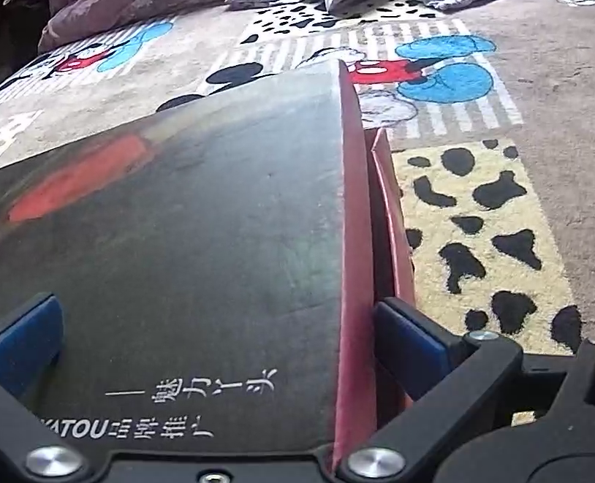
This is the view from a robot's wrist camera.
Distance of the spot at (511, 165) from the lens? Measure in millimetres. Tell me briefly.
=> It's 382 mm away.
Can you see whether the spot at (368, 27) or the spot at (433, 299) is farther from the camera? Tell me briefly.
=> Farther: the spot at (368, 27)
Tell me the depth offset from the spot at (17, 426) to the spot at (496, 122). Measure in millimetres. Tell me briefly.
=> 368 mm.
Estimate the distance from the camera to the spot at (513, 280). Measure in millimetres. Tell me briefly.
=> That's 300 mm.
